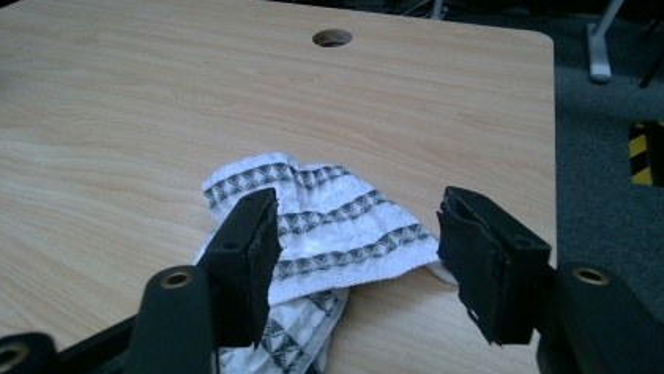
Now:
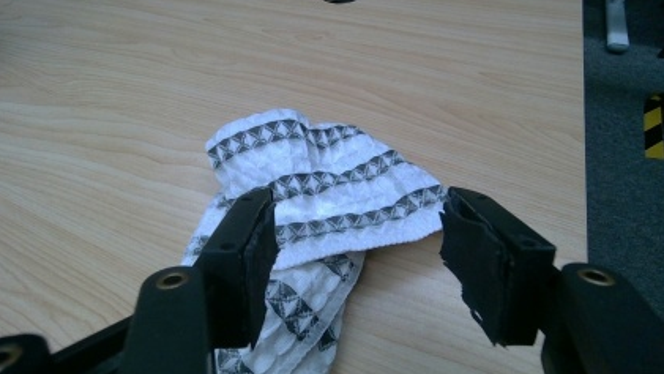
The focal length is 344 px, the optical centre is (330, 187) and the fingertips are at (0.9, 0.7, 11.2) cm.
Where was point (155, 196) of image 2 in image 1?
[154, 233]
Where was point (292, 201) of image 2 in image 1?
[282, 239]
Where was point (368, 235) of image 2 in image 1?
[351, 273]
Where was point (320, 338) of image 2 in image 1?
[306, 371]
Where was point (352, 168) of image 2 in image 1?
[338, 207]
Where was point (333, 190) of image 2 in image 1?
[320, 229]
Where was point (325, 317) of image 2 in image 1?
[310, 351]
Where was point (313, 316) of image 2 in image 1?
[298, 350]
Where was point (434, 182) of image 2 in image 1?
[414, 220]
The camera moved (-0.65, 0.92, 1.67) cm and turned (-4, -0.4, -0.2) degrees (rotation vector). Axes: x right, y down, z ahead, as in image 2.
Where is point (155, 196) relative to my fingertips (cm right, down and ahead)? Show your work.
Same point in image 1: (154, 233)
Lens distortion: small
With the camera's turn undone = (154, 233) rotated by (4, 0.4, 0.2) degrees = (158, 208)
Shift in y = 208 − 196 = 12 px
Pixels from centre = 208 − 187 = 21 px
Depth = (focal length × move down − pixels from centre × move ahead) / shift = (344 × 0.92 − 21 × 1.67) / 12 = (316.48 − 35.07) / 12 = 281.41 / 12 = 23.5 cm
Right of the camera = (x − centre x) × depth / focal length = (155 − 330) × 23.5 / 344 = -12.0 cm
Down from the camera = (y − centre y) × depth / focal length = (196 − 187) × 23.5 / 344 = 0.6 cm
From the fingertips = (right, down, depth) − fingertips = (-12.0, 0.6, 23.5) − (0.9, 0.7, 11.2) = (-12.9, -0.1, 12.3) cm
Between the fingers? no
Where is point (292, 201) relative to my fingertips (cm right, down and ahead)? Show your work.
Same point in image 1: (282, 239)
Lens distortion: small, but there's too little parallax to triangulate reliably
Depth by eye ≈ 19.1 cm
Right of the camera = (x − centre x) × depth / focal length = (292 − 330) × 19.1 / 344 = -2.1 cm
Down from the camera = (y − centre y) × depth / focal length = (201 − 187) × 19.1 / 344 = 0.8 cm
From the fingertips = (right, down, depth) − fingertips = (-2.1, 0.8, 19.1) − (0.9, 0.7, 11.2) = (-3.0, 0.1, 7.9) cm
Between the fingers? no
